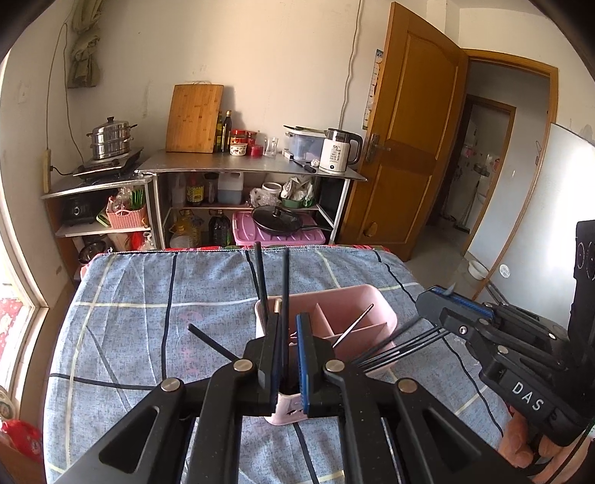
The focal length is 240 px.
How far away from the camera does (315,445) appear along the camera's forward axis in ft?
0.675

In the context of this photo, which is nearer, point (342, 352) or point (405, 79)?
point (342, 352)

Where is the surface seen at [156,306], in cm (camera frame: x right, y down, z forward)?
(-24.2, 10.8, 34.1)

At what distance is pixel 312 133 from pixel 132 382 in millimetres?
1351

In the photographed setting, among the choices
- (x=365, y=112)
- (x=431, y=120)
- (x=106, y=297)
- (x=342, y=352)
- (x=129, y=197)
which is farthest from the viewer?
(x=365, y=112)

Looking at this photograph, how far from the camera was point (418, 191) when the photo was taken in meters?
1.575

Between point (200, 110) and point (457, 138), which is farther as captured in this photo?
point (457, 138)

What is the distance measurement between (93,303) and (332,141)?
118.5 centimetres

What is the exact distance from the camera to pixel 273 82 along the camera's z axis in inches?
48.74

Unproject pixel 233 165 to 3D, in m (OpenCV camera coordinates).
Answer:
(-0.314, -0.387, 1.103)

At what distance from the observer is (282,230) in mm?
1310

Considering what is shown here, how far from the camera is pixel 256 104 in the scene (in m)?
1.288

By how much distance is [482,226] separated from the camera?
7.048ft

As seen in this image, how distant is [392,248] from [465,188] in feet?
7.640

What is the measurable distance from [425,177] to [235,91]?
4.696 feet

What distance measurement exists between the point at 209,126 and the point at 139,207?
0.623m

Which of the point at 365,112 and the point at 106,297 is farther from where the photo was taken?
the point at 365,112

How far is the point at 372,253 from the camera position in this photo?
1.941 ft

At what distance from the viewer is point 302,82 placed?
1.281 metres

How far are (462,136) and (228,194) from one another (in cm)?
302.0

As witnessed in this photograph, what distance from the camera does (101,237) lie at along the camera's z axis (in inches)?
43.34

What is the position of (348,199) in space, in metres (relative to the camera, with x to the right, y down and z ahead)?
(0.333, -0.279, 1.487)

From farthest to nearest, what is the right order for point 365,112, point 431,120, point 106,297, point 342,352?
point 365,112
point 431,120
point 106,297
point 342,352
